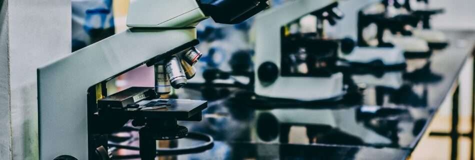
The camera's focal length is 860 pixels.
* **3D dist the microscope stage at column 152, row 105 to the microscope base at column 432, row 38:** 2387 mm
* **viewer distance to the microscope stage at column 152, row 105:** 1133 mm
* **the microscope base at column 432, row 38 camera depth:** 3346 mm
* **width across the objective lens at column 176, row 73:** 20 mm
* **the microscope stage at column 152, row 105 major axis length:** 138 mm
